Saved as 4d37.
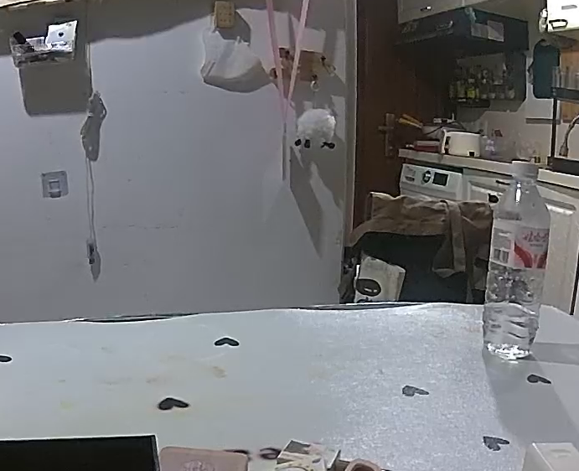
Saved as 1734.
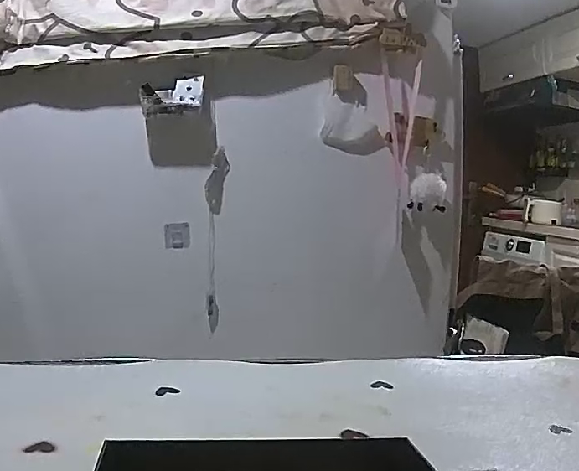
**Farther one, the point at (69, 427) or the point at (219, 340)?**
The point at (219, 340)

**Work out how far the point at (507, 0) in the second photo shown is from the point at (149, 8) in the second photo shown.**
2.02 metres

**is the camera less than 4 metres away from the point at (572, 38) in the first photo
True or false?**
True

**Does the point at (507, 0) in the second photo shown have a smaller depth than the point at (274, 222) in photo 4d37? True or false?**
False

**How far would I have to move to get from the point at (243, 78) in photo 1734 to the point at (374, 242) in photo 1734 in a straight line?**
0.48 metres

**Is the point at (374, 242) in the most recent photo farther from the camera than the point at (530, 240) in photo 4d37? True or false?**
True

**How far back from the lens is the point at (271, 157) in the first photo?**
1.40 metres

